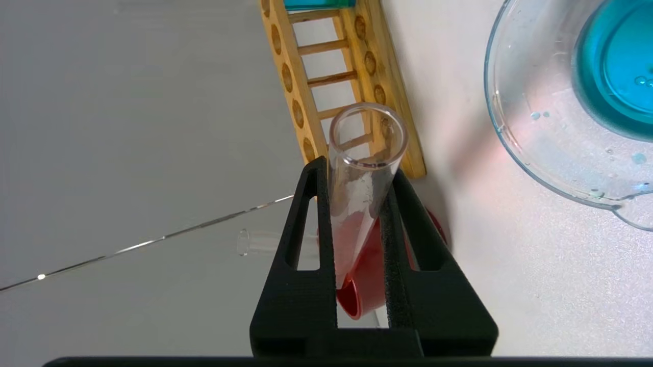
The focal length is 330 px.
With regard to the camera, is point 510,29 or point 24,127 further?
point 24,127

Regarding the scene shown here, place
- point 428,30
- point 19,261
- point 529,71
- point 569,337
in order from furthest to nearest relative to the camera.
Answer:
point 19,261
point 428,30
point 569,337
point 529,71

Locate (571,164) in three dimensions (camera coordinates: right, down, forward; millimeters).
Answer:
(107, -7, 140)

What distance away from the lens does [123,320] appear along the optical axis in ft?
1.328

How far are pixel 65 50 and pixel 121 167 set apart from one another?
14.9cm

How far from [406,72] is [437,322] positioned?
22.8 centimetres

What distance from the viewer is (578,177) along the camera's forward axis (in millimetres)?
135

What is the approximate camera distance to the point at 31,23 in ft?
1.230

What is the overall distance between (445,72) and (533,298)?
158mm

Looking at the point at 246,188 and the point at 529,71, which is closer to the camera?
the point at 529,71

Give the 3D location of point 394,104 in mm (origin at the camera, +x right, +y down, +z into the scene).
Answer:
(58, -62, 266)

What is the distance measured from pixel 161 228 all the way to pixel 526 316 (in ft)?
1.303

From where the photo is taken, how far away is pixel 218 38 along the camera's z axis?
0.438 m

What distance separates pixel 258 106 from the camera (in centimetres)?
45.4

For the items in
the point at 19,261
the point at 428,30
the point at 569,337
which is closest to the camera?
the point at 569,337

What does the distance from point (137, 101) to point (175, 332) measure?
11.75 inches

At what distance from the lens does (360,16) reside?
0.273m

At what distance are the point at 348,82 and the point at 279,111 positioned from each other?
137 mm

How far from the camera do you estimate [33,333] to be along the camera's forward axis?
378mm

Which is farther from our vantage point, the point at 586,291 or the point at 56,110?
the point at 56,110

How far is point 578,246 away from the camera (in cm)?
16.9

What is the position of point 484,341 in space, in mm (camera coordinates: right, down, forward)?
(32, 32, 65)

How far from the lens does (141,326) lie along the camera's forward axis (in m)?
0.410
